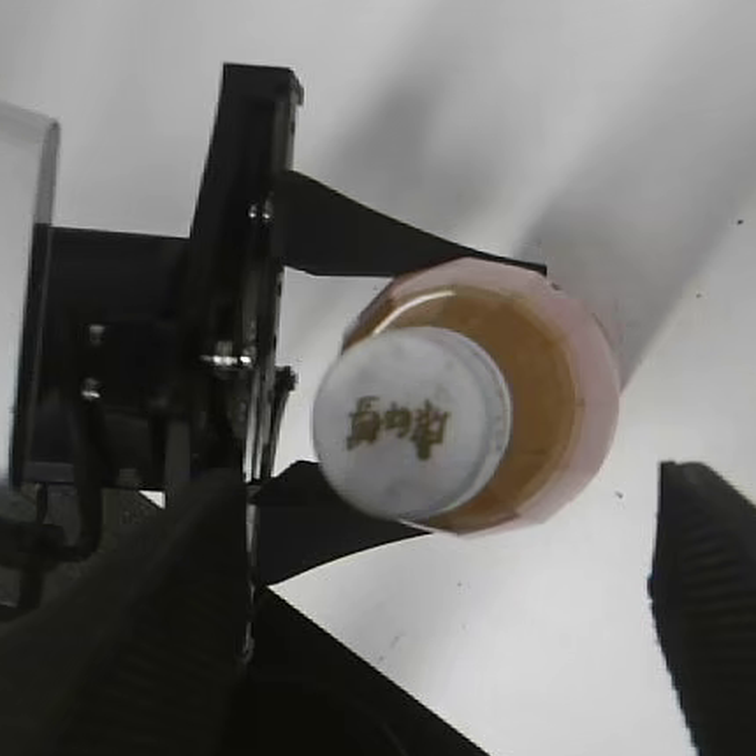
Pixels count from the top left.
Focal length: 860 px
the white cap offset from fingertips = Left: 0.6 centimetres / up: 1.0 centimetres / forward: 1.8 centimetres.
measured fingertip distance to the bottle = 2.2 centimetres.
